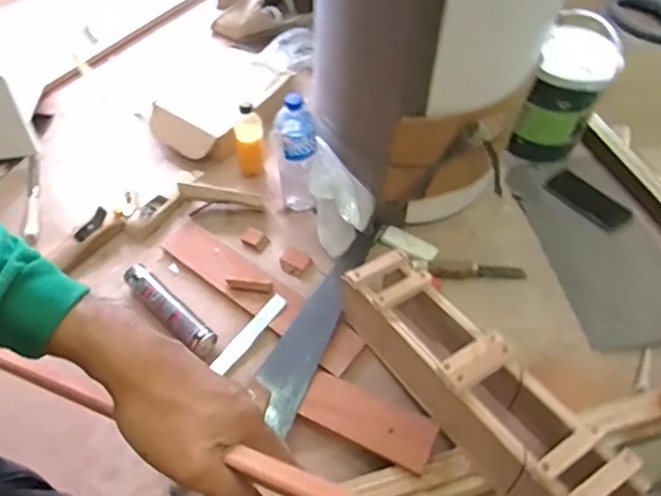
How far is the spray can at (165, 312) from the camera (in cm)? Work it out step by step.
Edges: (125, 271), (212, 353)
Physical size ≈ 21.5 cm
Size in pixels = √((212 − 125)² + (353 − 271)²) = 120 px
Focal length ≈ 550 px
Distance = focal length × physical size / size in pixels = 550 × 21.5 / 120 = 98.5 cm
